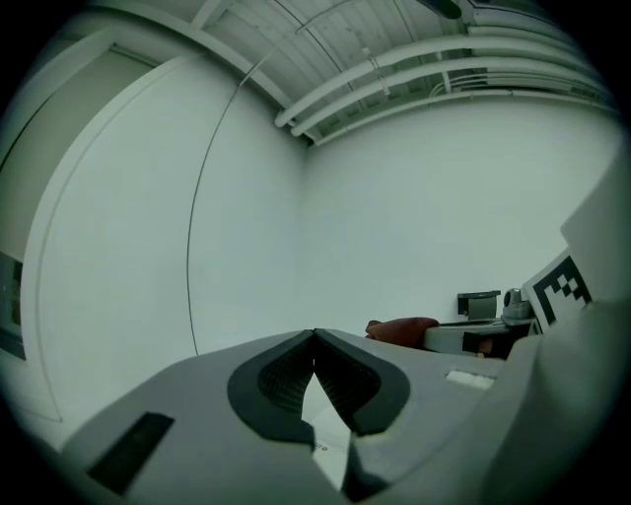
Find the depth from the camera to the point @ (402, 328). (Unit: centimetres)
15.0 cm
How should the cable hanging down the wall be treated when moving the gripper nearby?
Avoid snagging or pulling it.
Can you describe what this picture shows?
A fisheye view shows a gripper with dark, ridged fingers in a room with plain pale walls, pipes along the ceiling, a hanging cable, and a few items at the lower right, including a reddish-brown one.
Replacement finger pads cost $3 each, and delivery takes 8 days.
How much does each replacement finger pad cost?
Each replacement finger pad costs $3.
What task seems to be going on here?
Unclear; the gripper isn't visibly holding anything.
